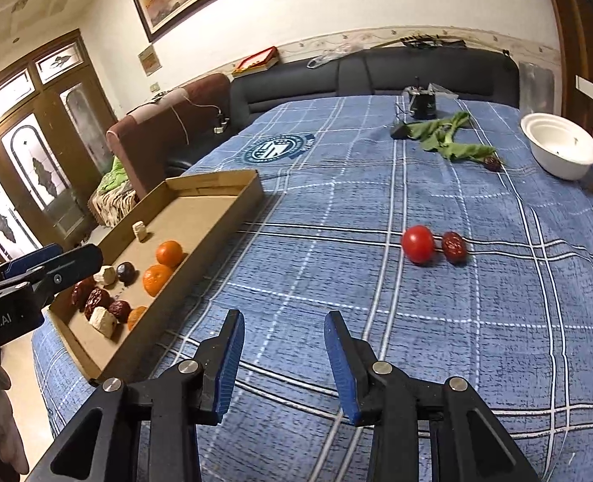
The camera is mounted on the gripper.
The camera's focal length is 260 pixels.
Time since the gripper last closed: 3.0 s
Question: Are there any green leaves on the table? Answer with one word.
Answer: Yes

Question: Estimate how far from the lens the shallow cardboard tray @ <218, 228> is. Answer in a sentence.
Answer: From the viewpoint of this photo, the shallow cardboard tray @ <218, 228> is 10 inches away.

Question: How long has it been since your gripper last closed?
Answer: It has been 3.0 s since my gripper last closed.

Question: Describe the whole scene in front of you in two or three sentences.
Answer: I see a table covered with a blue cloth with white lines, with a cardboard tray of orange, dark and pale food items on the left and a red tomato beside a dark red date on the right. Farther back are some green leaves, a white bowl and a black padded seat against the wall. My gripper fingers are visible at the bottom of the view.

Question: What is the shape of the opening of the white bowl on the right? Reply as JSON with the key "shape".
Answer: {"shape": "round"}

